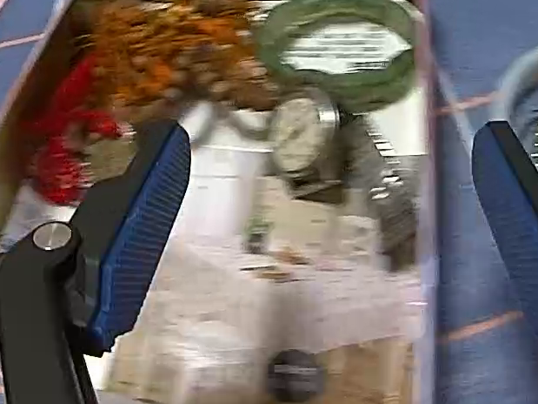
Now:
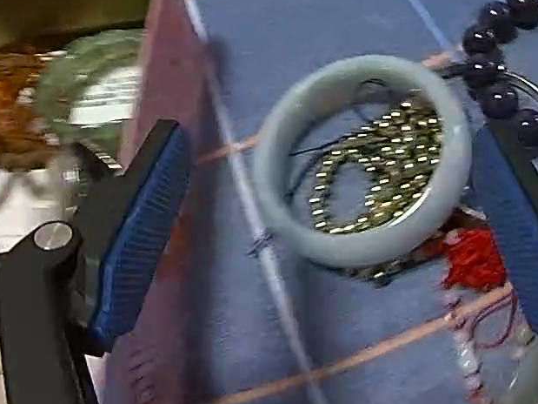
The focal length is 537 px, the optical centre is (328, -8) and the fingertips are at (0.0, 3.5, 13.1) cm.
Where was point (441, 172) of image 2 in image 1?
out of view
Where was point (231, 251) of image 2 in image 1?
[462, 197]
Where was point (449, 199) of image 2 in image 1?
out of view
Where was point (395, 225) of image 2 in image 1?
out of view
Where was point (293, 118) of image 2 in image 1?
[521, 84]
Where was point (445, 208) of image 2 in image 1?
out of view
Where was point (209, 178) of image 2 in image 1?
[438, 131]
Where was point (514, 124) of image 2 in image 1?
out of view
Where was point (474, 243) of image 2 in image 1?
out of view
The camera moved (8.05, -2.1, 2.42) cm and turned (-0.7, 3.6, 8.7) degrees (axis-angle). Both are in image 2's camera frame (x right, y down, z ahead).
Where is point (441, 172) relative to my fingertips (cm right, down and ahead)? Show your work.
Match in image 1: out of view, so can't triangulate
Depth by eye ≈ 14.4 cm
Right of the camera ≈ 3.2 cm
Down from the camera ≈ 5.1 cm
From the fingertips = (right, down, depth) - fingertips = (3.2, 5.1, 14.4) - (0.0, 3.5, 13.1) = (3.2, 1.6, 1.3) cm
Between the fingers? no
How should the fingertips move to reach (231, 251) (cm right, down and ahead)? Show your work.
Match in image 1: (462, 197)
Lens distortion: too large to triangulate
Depth by eye ≈ 16.2 cm
Right of the camera ≈ -3.2 cm
Down from the camera ≈ 8.6 cm
From the fingertips = (right, down, depth) - fingertips = (-3.2, 8.6, 16.2) - (0.0, 3.5, 13.1) = (-3.2, 5.1, 3.1) cm
Between the fingers? no
